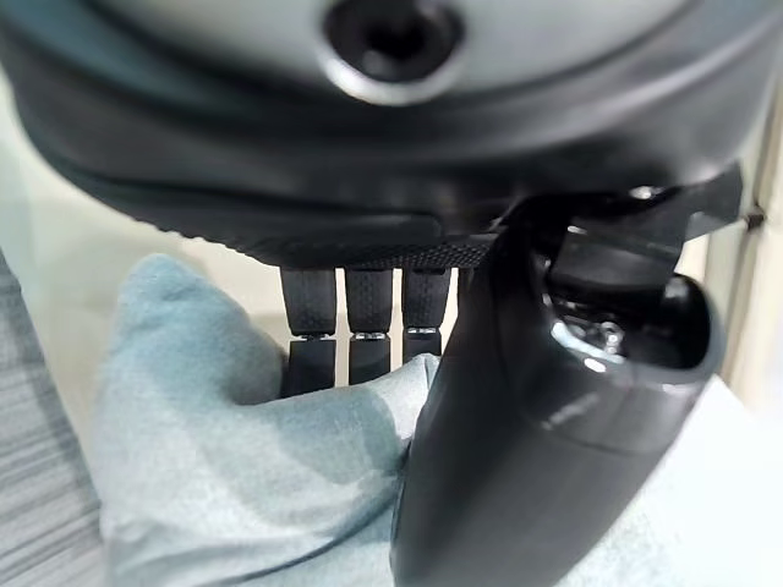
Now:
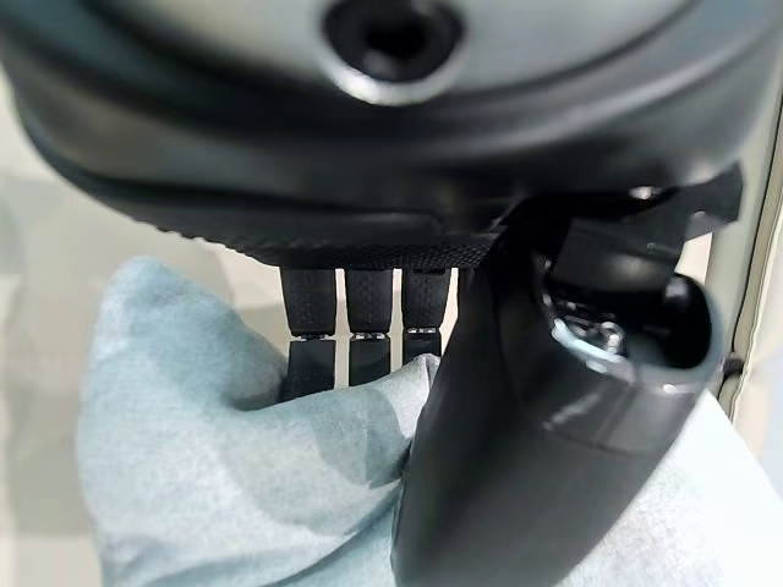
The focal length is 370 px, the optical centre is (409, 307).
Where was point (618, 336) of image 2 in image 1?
on the gripper
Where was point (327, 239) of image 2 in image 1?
on the gripper
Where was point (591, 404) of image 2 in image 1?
on the gripper
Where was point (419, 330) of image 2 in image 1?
on the gripper
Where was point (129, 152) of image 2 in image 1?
on the gripper
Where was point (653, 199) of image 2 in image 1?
on the gripper
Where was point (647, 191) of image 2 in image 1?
on the gripper
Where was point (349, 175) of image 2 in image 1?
on the gripper
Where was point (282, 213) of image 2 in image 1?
on the gripper
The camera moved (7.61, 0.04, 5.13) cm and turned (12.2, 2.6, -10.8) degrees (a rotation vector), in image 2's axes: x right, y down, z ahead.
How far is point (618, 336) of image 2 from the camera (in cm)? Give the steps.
Same point in image 1: it moves with the camera, so can't triangulate
Depth ≈ 6.5 cm
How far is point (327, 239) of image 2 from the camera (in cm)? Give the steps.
Same point in image 1: it moves with the camera, so can't triangulate
Depth ≈ 7.6 cm
